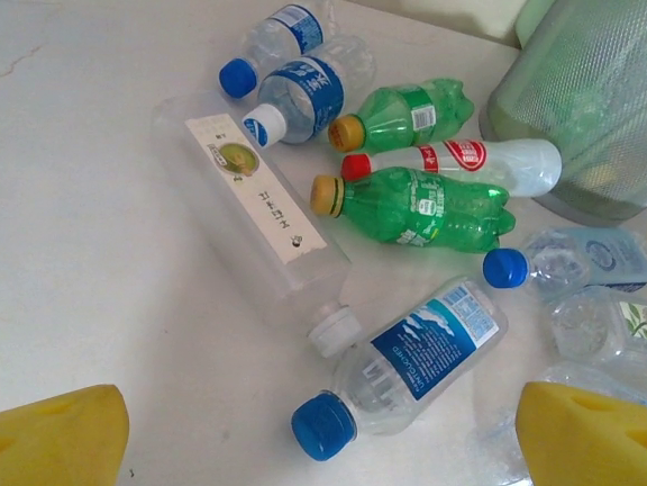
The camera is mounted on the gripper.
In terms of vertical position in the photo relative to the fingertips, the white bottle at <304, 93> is further up.
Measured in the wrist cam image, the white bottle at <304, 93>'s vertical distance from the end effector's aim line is 1 inch up.
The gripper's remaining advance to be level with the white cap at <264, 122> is 11 inches.
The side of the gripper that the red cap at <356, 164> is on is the right.
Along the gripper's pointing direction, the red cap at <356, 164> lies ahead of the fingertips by 11 inches.
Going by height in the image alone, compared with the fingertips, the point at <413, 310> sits higher.
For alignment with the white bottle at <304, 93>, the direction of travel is left.
